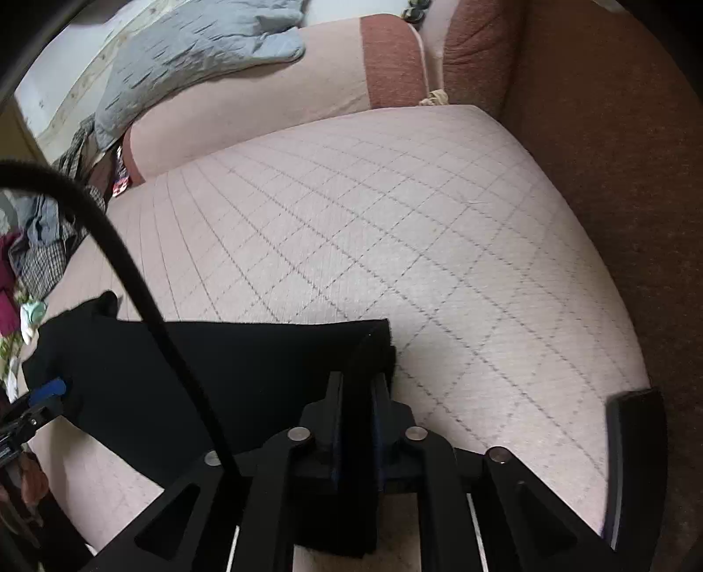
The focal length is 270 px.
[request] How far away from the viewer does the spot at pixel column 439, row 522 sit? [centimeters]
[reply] 4.5 cm.
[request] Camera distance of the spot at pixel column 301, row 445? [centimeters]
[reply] 7.0 cm.
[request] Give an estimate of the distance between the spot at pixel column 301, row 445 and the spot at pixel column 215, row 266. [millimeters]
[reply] 201 mm.
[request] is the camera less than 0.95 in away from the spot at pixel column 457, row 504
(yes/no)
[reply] No.
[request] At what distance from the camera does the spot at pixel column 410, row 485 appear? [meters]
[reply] 0.064 m.
